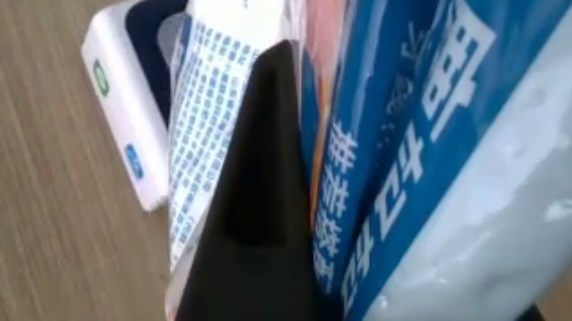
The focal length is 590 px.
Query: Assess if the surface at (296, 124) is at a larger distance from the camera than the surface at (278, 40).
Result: no
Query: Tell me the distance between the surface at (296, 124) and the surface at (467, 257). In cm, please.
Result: My estimate is 3.9 centimeters.
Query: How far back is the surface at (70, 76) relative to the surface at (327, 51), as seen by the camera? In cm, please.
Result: Depth difference is 23.1 centimeters.
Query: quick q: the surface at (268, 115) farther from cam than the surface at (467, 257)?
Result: yes
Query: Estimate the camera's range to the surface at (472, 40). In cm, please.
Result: Roughly 5.7 centimeters from the viewpoint.
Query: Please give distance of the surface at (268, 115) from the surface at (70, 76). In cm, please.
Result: Just about 24.4 centimeters.
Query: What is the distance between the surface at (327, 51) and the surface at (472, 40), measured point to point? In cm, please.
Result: I get 2.6 centimeters.
